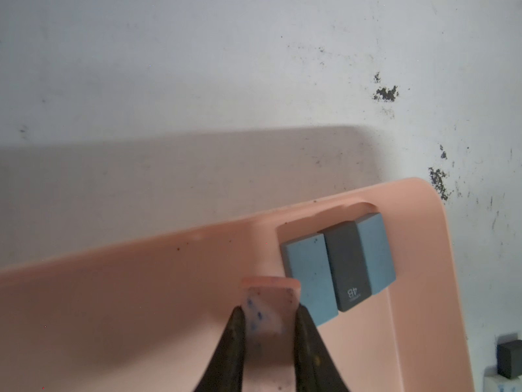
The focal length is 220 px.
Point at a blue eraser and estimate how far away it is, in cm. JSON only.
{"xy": [305, 259], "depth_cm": 12.0}
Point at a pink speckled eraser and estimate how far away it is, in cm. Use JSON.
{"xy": [270, 298], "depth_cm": 9.0}
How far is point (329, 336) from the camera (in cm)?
13.5
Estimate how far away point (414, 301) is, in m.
0.146
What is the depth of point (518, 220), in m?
0.247
